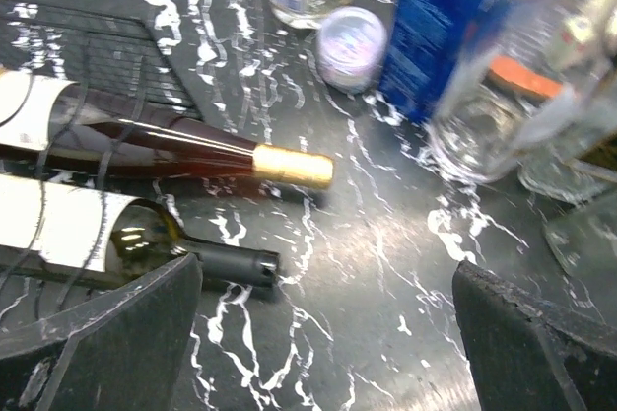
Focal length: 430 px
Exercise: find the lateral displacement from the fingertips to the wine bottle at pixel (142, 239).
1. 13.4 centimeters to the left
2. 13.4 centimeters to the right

1

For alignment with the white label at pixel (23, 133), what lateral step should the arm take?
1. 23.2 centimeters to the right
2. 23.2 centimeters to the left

2

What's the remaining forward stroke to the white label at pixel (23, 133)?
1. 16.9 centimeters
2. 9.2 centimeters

1

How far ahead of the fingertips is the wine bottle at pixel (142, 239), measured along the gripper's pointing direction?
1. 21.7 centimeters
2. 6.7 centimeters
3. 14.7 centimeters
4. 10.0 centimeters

4

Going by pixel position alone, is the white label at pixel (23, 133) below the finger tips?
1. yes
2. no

2

